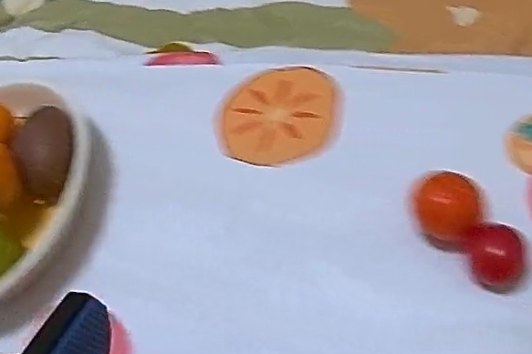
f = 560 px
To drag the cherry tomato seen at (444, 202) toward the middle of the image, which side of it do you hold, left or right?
left
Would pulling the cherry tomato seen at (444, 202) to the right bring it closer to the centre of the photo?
no
